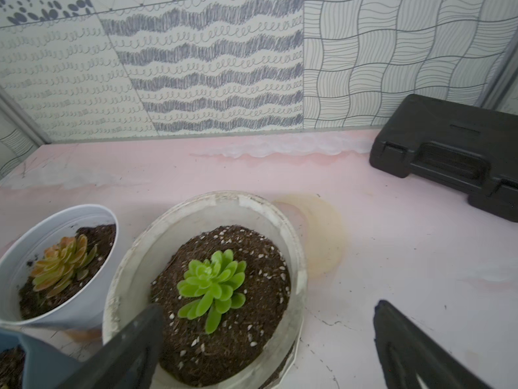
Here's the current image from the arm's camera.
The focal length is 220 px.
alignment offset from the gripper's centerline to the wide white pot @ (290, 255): 2.1cm to the right, 4.9cm down
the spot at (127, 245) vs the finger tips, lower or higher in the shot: higher
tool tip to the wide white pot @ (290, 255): 10.3cm
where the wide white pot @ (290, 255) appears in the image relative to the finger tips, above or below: above
